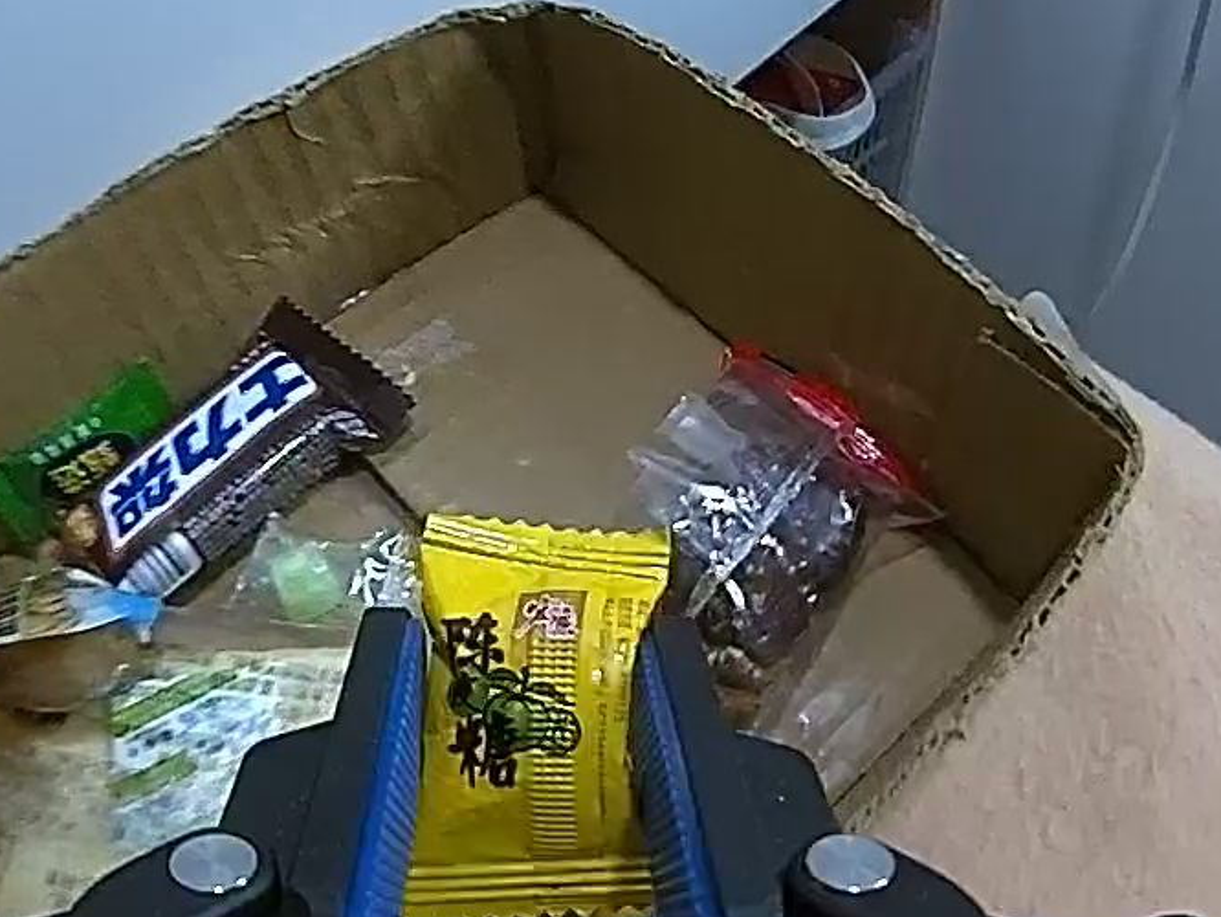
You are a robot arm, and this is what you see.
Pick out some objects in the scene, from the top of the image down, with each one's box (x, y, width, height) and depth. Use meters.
- clear plastic snack bag: [631, 347, 308, 368]; 0.190 m
- clear plastic snack bag: [222, 515, 194, 120]; 0.216 m

